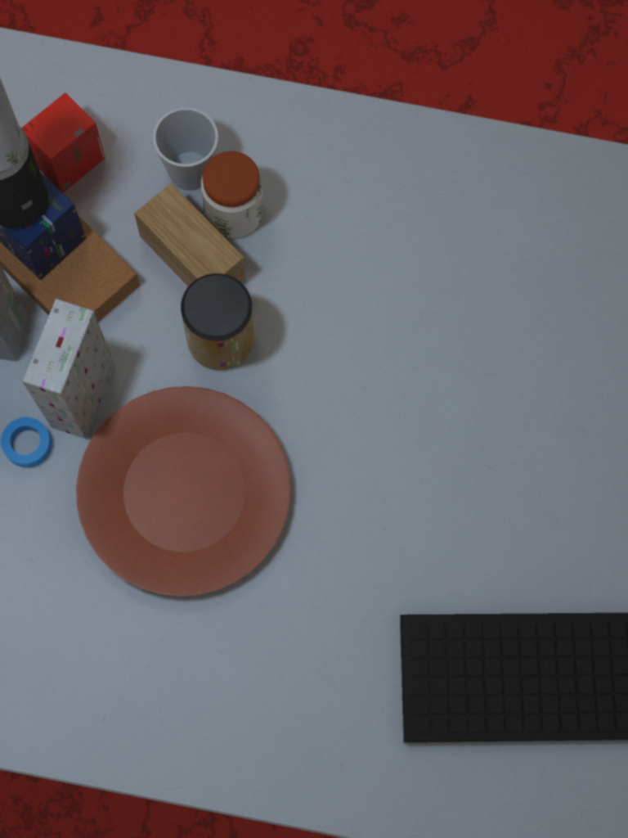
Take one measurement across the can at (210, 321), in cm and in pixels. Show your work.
Real size ≈ 7.1 cm
Opposite edges: (183, 323), (251, 320)
Size in the image = √((251 - 183)² + (323 - 320)²) = 68 px
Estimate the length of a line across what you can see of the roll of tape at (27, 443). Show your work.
Real size ≈ 5.6 cm
Opposite edges: (8, 424), (44, 460)
Size in the image = √((44 - 8)² + (460 - 424)²) = 51 px
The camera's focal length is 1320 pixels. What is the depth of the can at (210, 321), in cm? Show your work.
Depth = focal length × real size / size in the image = 1320 × 7.1 / 68 = 137.8 cm
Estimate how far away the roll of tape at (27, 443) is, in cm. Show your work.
Depth = focal length × real size / size in the image = 1320 × 5.6 / 51 = 144.9 cm
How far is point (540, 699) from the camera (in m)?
1.363
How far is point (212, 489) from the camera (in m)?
1.421
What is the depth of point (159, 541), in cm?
140.5
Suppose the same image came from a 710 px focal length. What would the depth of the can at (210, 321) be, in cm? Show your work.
Depth = focal length × real size / size in the image = 710 × 7.1 / 68 = 74.1 cm
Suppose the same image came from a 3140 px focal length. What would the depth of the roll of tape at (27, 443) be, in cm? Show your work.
Depth = focal length × real size / size in the image = 3140 × 5.6 / 51 = 344.8 cm
